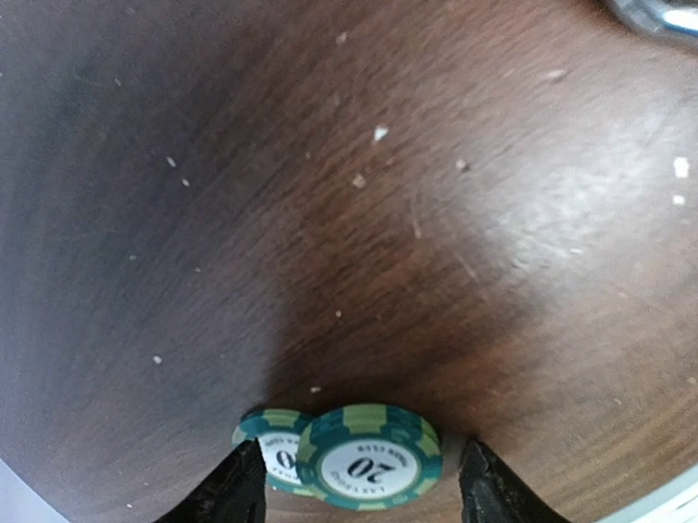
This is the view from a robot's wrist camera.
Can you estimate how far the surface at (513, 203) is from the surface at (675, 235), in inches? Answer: Around 1.7 in.
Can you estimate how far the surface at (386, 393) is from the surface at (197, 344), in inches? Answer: Around 2.0 in.
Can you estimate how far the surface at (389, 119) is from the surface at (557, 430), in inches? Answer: Around 3.6 in.
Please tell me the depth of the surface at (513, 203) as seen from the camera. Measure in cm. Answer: Around 6.5 cm.
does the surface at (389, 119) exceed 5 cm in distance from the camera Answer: Yes.
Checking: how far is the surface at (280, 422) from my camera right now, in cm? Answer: Around 9.3 cm.
